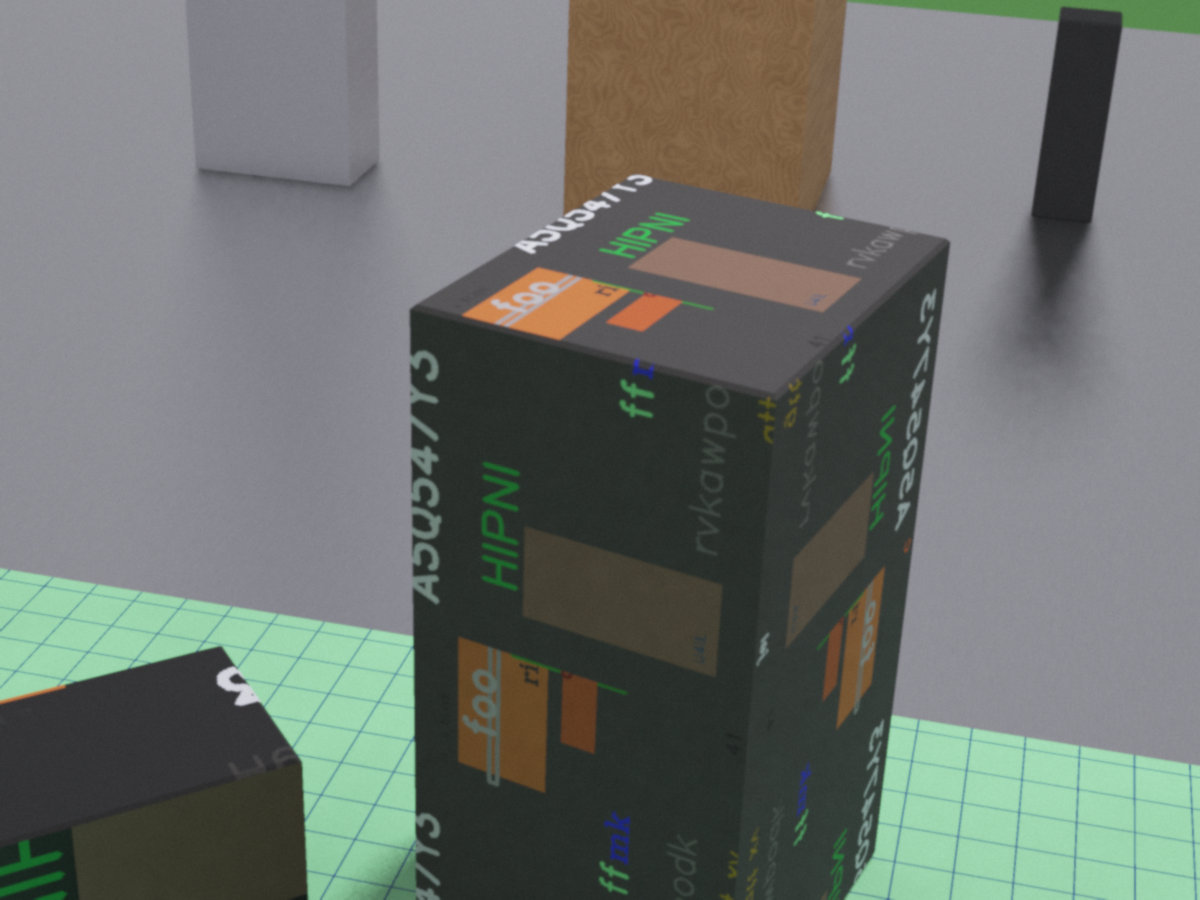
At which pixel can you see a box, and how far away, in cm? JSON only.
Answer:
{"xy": [665, 548], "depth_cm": 30.7}

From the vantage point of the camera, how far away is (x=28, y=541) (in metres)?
2.248

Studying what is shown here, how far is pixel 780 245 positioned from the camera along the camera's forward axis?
1.124 feet

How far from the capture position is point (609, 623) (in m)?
0.319

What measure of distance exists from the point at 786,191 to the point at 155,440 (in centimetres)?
112.9

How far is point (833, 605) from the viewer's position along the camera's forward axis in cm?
33.9

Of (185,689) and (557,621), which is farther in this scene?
(185,689)

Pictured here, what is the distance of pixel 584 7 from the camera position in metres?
3.037

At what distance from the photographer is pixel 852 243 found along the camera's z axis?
1.131 feet

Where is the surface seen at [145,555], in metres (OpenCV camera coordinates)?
(-0.522, 0.121, 2.229)

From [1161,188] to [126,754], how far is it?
3.387 m

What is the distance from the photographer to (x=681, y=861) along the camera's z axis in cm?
33.2

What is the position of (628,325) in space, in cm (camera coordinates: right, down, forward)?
(0.5, -2.0, 30.8)

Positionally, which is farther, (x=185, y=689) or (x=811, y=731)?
(x=185, y=689)

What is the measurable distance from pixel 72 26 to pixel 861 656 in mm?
4176

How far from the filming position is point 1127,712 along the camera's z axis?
2012 millimetres

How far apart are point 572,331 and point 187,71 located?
150.91 inches

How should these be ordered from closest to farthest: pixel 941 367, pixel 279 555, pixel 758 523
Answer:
pixel 758 523, pixel 279 555, pixel 941 367
